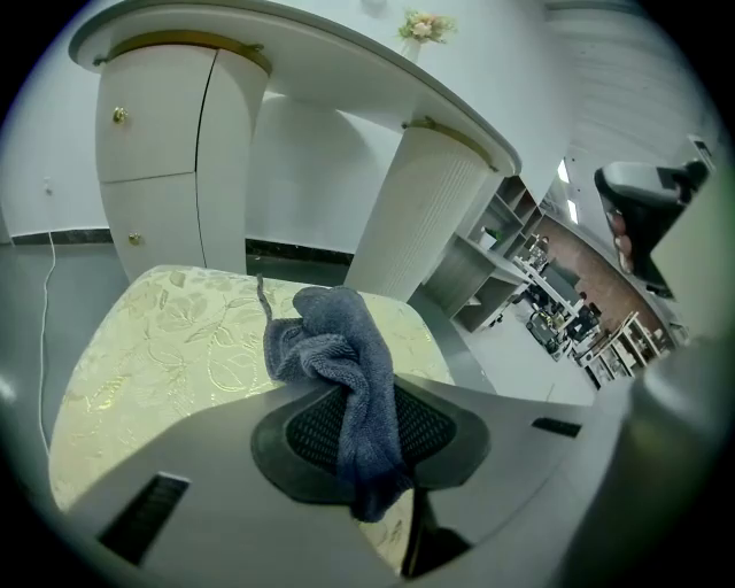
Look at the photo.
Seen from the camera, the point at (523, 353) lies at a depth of 169.1 centimeters.
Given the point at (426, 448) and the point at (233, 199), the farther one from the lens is the point at (233, 199).
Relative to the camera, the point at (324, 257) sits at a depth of 97.5 centimeters.
